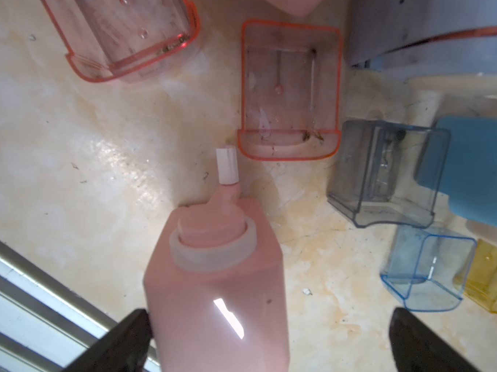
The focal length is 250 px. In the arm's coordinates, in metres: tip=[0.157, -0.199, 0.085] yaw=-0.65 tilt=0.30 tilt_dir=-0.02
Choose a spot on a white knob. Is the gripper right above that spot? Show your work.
White knob: pixel (226, 153)
Where the gripper would land: (267, 319)
Offset right in the image ≈ -0.007 m
Offset up in the image ≈ 0.051 m
Image right, in the arm's axes = (cos(yaw), sin(yaw)) = (cos(-0.65), sin(-0.65)) = (0.796, -0.605)
Image up, in the arm's axes = (-sin(yaw), cos(yaw)) = (0.605, 0.796)
Move = offset right * image right + offset up * image up = -0.007 * (0.796, -0.605) + 0.051 * (0.605, 0.796) = (0.025, 0.045) m
Target = tip + move = (0.157, -0.199) + (0.025, 0.045) = (0.182, -0.154) m
Length of the move = sqrt(0.025^2 + 0.045^2) = 0.051 m
Lined up (within 0.02 m)? 0.051 >= 0.02, so no
